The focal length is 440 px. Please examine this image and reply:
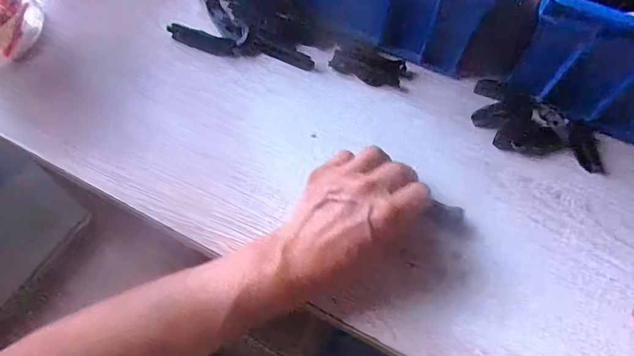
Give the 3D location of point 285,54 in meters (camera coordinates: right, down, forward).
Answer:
(-0.034, -0.133, 0.470)

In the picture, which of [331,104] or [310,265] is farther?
[331,104]

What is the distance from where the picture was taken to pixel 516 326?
35.7 cm

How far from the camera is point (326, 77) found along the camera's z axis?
46.2cm

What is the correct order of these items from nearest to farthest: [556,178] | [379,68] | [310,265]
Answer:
[310,265] → [556,178] → [379,68]

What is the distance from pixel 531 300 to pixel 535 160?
0.455ft

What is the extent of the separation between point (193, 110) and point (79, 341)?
249 millimetres

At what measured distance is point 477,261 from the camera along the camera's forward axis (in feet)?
1.233

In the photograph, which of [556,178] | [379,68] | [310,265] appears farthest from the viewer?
[379,68]

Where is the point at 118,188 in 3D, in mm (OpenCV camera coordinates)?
(-177, 10, 388)

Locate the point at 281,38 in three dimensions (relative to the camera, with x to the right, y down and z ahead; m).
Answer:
(-0.039, -0.151, 0.470)

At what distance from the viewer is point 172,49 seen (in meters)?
0.475

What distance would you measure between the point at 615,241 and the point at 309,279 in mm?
280

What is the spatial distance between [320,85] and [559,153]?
250 millimetres

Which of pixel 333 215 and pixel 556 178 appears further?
pixel 556 178

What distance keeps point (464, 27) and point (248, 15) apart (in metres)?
0.225

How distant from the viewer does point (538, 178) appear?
16.44 inches

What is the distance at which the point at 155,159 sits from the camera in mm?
425

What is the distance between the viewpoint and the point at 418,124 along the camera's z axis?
44.0cm

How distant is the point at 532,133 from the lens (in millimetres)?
435

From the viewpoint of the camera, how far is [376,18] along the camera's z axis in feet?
1.470

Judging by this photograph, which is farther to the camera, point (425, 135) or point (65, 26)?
point (65, 26)

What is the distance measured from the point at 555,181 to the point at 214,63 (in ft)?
1.202
